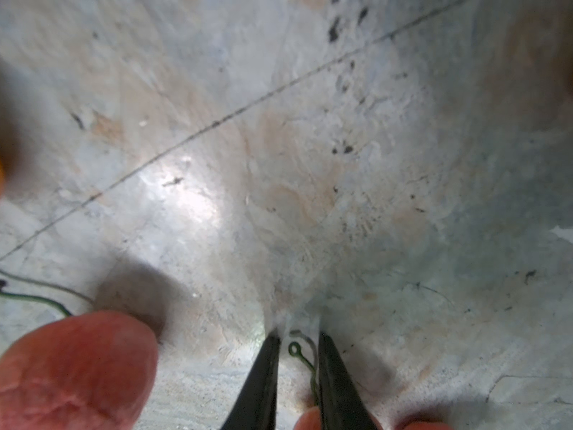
1. Along the viewing direction, how far away is pixel (476, 206)?
roughly 2.8 inches
2. Checking: how far is pixel (114, 325) from my camera right now?
roughly 2.9 inches
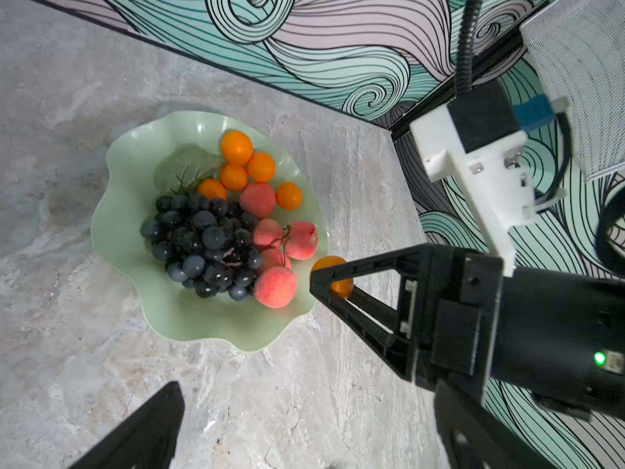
3. Along the viewing direction, how far away is pixel (137, 362)?
roughly 8.8 inches
4. Checking: how far is pixel (387, 168) from my camera right now?
roughly 24.2 inches
